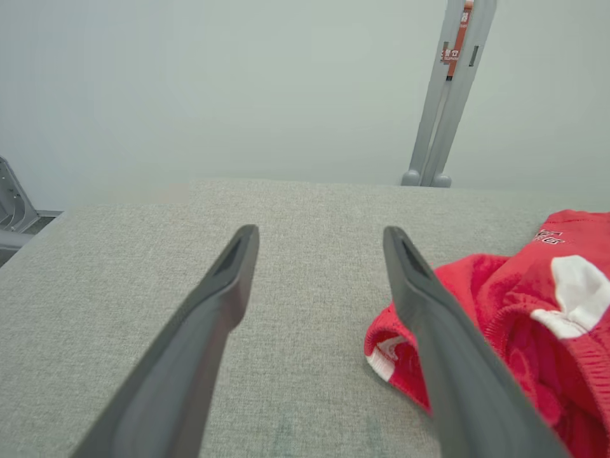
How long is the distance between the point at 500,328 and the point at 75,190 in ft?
3.118

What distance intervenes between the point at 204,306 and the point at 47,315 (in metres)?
0.252

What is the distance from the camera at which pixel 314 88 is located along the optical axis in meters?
0.607

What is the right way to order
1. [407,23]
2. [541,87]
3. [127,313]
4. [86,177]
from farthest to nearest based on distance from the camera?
[86,177] > [541,87] > [407,23] > [127,313]

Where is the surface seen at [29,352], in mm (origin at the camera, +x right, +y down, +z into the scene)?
(-198, 89, 220)

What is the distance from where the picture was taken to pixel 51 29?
0.562m

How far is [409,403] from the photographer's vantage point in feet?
0.626

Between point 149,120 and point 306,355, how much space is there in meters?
0.653

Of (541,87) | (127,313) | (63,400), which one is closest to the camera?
(63,400)

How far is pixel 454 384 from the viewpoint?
60 millimetres

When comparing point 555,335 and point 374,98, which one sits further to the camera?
point 374,98

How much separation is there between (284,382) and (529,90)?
69.2 cm

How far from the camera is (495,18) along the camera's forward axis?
0.507 metres

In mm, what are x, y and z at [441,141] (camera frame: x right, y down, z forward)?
(296, -189, 654)

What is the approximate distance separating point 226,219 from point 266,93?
391 mm

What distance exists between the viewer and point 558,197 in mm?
397

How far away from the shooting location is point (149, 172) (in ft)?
2.461

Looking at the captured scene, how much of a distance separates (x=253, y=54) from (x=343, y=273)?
19.59 inches

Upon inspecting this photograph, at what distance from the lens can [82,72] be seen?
610 mm

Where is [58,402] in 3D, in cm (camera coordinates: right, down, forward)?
(-15.5, 10.9, 19.3)

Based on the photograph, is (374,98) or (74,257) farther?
(374,98)

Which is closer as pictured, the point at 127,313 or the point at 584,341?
the point at 584,341

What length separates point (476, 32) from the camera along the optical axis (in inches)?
20.62
